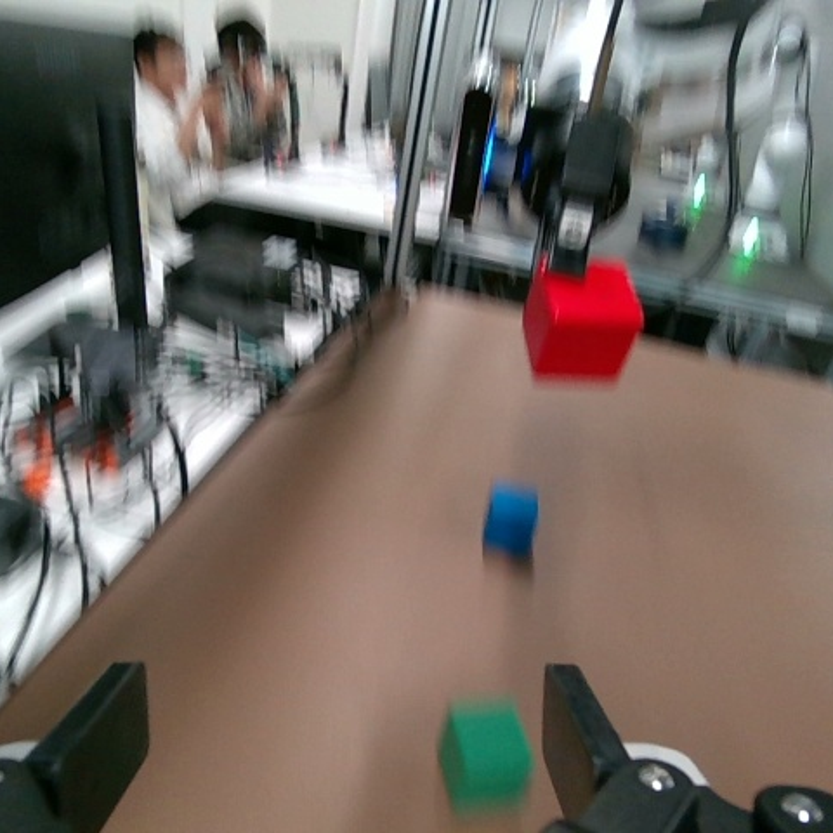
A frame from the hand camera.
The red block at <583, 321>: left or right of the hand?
Right

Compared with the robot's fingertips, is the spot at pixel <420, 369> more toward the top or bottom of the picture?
Top

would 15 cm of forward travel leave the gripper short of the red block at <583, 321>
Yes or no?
Yes

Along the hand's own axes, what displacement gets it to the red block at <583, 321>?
Right by 12.5 cm, up by 10.2 cm, forward by 24.6 cm

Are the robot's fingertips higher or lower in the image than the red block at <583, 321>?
Lower

